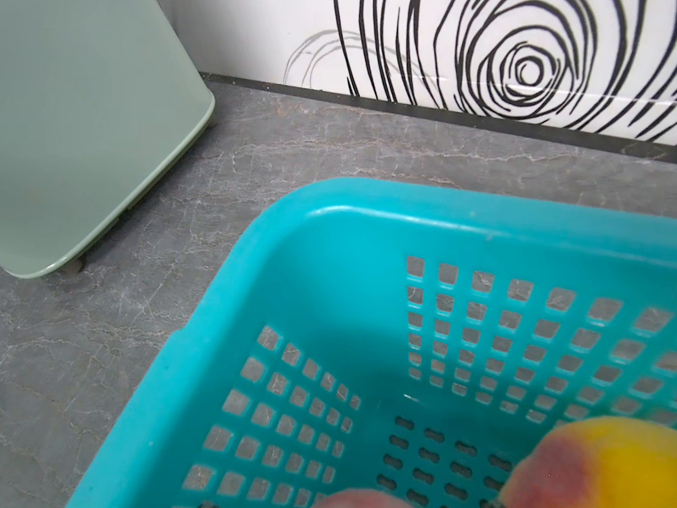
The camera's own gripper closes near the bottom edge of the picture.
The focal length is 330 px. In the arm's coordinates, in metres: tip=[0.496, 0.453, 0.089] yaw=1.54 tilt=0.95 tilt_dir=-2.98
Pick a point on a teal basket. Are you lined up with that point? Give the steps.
Teal basket: at (409, 325)
Going straight down, the gripper lands at: (391, 480)
Offset right in the picture ~ 0.017 m
Offset up in the picture ~ 0.053 m
Picture right, in the arm's axes = (cos(yaw), sin(yaw)) = (cos(1.54), sin(1.54)) = (0.031, 1.000)
Picture up, in the arm's axes = (-sin(yaw), cos(yaw)) = (-1.000, 0.031)
Move = offset right * picture right + offset up * picture up = 0.017 * (0.031, 1.000) + 0.053 * (-1.000, 0.031) = (-0.052, 0.019) m
Goal = tip + move = (0.496, 0.453) + (-0.052, 0.019) = (0.444, 0.472) m
Length of the move = sqrt((-0.052)**2 + 0.019**2) = 0.055 m
Lined up (within 0.02 m)? 0.055 >= 0.02, so no
